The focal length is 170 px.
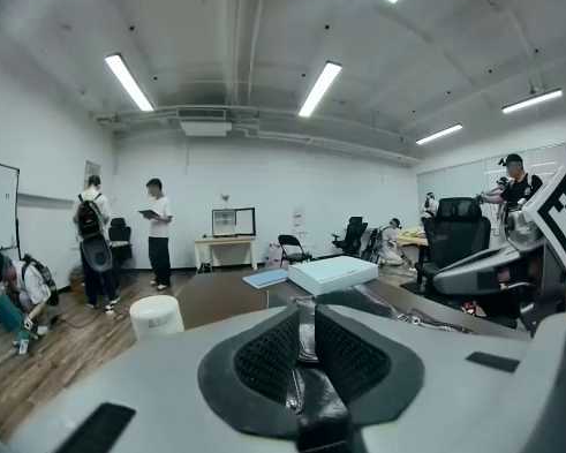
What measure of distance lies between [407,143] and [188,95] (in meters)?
6.194

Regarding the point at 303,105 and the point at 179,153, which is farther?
the point at 179,153

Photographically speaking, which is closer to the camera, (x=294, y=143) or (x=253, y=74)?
(x=253, y=74)

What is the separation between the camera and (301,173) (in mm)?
4070

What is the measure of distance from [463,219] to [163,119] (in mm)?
5224

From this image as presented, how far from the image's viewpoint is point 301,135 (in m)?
3.452

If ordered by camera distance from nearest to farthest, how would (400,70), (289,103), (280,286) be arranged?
1. (280,286)
2. (400,70)
3. (289,103)

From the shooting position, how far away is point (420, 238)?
6.438 ft

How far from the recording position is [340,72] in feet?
8.131

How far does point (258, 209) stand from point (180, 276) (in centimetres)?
217.2

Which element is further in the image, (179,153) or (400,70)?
(179,153)

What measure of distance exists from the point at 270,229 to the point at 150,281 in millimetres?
2621

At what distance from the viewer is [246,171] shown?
384.3cm

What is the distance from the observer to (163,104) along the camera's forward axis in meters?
2.856

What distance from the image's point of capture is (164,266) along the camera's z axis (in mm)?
2614

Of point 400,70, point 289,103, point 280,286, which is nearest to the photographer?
point 280,286

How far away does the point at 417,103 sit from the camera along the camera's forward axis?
290.8cm

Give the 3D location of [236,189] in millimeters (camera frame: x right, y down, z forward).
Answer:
(-1037, -816, 3815)

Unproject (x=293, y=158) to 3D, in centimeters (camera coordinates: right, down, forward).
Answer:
(22.9, -165.6, 403.7)

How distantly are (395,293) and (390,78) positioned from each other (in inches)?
160.90

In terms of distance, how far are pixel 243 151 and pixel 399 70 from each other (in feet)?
12.174

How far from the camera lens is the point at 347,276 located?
64.0cm

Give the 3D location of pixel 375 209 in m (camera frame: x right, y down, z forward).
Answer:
(2.573, -0.481, 4.418)
